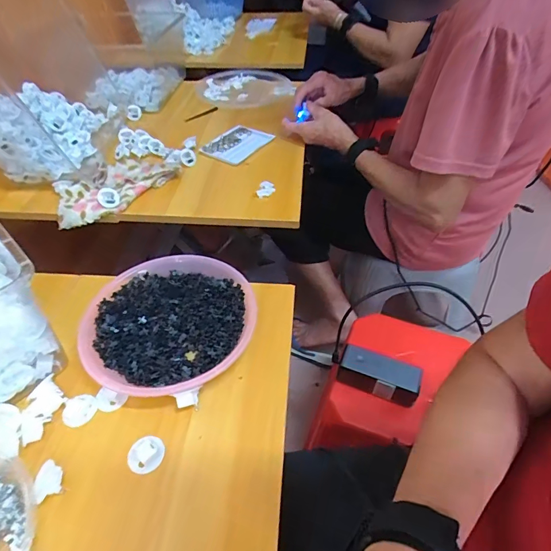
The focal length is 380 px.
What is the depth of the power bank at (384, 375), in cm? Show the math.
Edges: (339, 361), (419, 390)
Real size ≈ 14.6 cm
Apparent size = √((419 − 339)² + (390 − 361)²) = 85 px
Depth = focal length × real size ÷ apparent size = 380 × 14.6 ÷ 85 = 65.3 cm
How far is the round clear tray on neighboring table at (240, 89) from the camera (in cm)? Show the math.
Edges: (196, 88), (296, 88)
Real size ≈ 25.7 cm
Apparent size = 296 − 196 = 100 px
Depth = focal length × real size ÷ apparent size = 380 × 25.7 ÷ 100 = 97.7 cm
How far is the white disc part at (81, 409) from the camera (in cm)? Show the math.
Edges: (62, 411), (96, 411)
Real size ≈ 3.5 cm
Apparent size = 96 − 62 = 34 px
Depth = focal length × real size ÷ apparent size = 380 × 3.5 ÷ 34 = 39.1 cm
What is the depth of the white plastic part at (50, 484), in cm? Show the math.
Edges: (45, 461), (42, 502)
Real size ≈ 3.7 cm
Apparent size = √((45 − 42)² + (502 − 461)²) = 41 px
Depth = focal length × real size ÷ apparent size = 380 × 3.7 ÷ 41 = 34.3 cm
